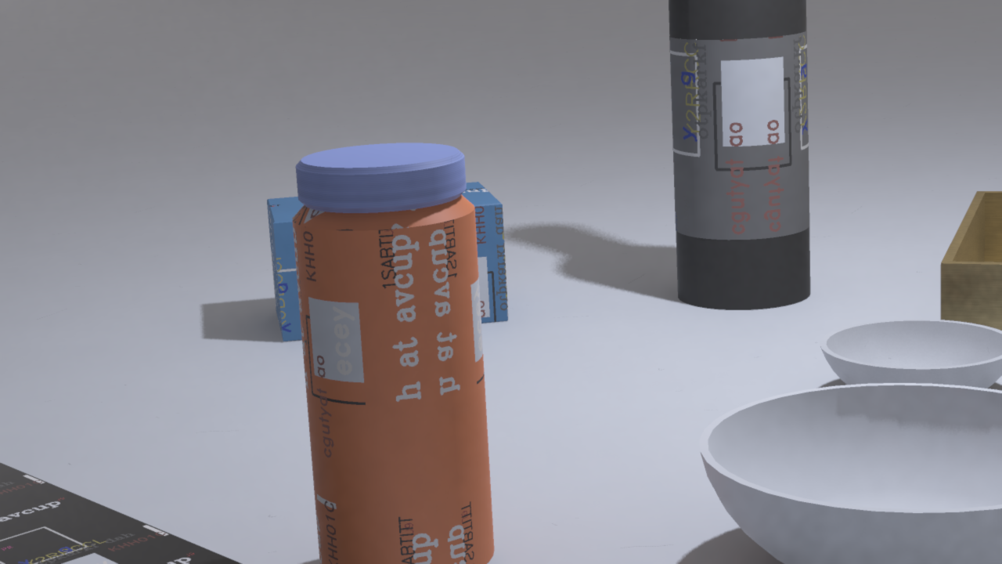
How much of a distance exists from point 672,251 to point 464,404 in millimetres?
563

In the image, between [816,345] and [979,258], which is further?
[979,258]

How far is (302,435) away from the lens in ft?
2.63

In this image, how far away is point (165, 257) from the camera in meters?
1.22

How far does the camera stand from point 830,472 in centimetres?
66.2

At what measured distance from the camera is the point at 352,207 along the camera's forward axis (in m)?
0.58

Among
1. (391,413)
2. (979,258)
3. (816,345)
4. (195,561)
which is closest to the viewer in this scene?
(391,413)

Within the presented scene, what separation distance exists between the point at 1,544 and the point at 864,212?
2.447 ft

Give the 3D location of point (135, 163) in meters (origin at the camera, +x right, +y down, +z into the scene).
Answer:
(-0.344, -0.112, 1.667)

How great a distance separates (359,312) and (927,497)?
0.23 m

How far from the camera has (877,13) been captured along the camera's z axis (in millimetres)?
2876

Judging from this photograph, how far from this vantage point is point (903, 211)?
123.6 centimetres

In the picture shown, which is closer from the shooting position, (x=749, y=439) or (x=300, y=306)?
(x=300, y=306)

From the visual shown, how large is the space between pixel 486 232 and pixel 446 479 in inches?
15.25

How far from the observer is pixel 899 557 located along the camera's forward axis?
1.800ft

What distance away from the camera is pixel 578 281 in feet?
3.53

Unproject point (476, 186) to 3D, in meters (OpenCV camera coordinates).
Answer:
(-0.014, -0.055, 1.030)

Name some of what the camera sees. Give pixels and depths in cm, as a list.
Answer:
- bowl (915, 352): 83.7 cm
